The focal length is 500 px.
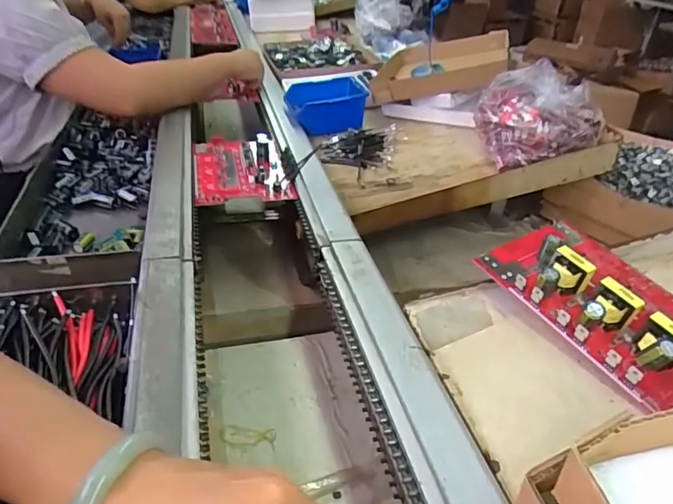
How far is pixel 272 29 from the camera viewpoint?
5.541 ft

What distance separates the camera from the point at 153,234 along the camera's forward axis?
21.29 inches

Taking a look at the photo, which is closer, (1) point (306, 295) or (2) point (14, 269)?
(2) point (14, 269)

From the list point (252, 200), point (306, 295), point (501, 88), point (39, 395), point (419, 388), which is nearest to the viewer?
point (39, 395)

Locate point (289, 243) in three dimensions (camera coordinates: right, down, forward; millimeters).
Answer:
(-68, -13, 720)

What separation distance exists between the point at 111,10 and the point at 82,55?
49.4cm

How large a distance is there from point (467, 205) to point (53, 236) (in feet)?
1.760

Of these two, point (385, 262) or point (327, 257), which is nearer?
point (327, 257)

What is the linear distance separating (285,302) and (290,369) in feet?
0.394

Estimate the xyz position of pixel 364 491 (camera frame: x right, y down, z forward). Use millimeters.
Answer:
(24, 205, 423)

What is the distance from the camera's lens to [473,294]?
18.42 inches

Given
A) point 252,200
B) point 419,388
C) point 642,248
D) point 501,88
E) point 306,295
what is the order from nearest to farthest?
point 419,388 → point 642,248 → point 306,295 → point 501,88 → point 252,200

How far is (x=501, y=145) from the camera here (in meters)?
0.710

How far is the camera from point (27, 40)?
78.3 cm

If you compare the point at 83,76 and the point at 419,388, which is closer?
the point at 419,388

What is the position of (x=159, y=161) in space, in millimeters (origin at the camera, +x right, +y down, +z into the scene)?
(-275, -141, 770)

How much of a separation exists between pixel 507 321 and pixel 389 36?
40.21 inches

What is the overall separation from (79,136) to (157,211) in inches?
14.93

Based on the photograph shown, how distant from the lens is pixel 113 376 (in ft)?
1.353

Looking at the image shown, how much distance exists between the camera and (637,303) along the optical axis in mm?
393

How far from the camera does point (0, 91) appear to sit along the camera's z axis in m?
0.846

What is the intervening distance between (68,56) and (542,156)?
0.751 m

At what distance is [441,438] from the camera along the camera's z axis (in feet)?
1.108
